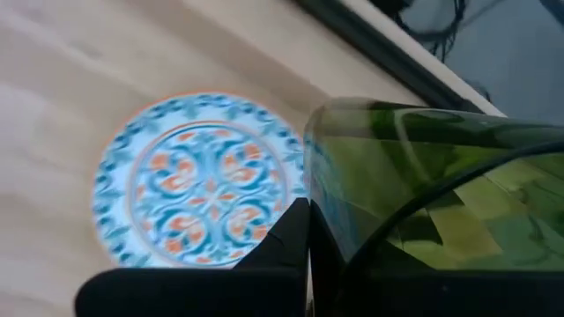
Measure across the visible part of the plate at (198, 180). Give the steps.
Physical size ≈ 18.5 cm
Edges: (95, 179), (302, 181)
Apparent size = √((302 − 95)² + (181 − 179)²) = 207 px
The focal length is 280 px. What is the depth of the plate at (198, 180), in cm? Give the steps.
Distance from the camera = focal length × physical size / apparent size = 280 × 18.5 / 207 = 25.0 cm
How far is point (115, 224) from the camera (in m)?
0.252
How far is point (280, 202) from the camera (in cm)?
28.8
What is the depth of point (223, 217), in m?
0.280
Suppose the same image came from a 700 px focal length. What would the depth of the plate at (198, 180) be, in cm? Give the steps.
Distance from the camera = focal length × physical size / apparent size = 700 × 18.5 / 207 = 62.6 cm
